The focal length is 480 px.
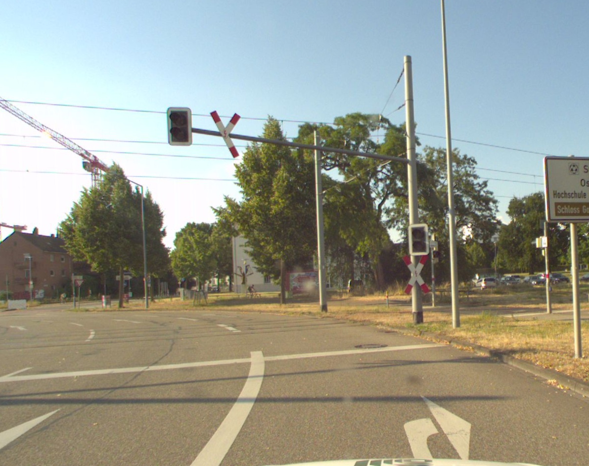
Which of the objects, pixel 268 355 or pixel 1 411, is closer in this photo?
pixel 1 411

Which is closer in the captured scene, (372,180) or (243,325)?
(243,325)

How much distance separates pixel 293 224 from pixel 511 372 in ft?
68.5

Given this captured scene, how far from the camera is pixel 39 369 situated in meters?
10.3

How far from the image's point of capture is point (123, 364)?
10.3 metres

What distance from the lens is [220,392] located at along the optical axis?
6956 mm

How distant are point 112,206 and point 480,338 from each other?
4115 cm

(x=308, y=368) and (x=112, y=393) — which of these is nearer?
(x=112, y=393)

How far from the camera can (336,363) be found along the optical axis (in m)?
8.81

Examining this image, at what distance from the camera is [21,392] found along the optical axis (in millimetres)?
8044

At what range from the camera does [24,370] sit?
10.3 m

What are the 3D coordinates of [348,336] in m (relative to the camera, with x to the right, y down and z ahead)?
(1.57, 2.87, 13.30)

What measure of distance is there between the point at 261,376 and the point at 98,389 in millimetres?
2401

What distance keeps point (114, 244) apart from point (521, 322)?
3591 centimetres

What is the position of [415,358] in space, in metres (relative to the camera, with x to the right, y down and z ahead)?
(2.32, 2.36, 8.75)

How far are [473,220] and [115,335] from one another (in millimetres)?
31830

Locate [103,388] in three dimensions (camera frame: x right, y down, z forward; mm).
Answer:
(-2831, 2371, 7851)

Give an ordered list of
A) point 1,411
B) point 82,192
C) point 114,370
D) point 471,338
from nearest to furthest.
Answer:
point 1,411 < point 114,370 < point 471,338 < point 82,192

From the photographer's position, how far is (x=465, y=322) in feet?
47.9

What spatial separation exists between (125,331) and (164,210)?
39822mm

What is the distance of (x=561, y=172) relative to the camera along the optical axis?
7.55 m

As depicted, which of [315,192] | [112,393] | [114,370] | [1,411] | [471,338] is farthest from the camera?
[315,192]

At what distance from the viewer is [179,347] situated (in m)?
12.9
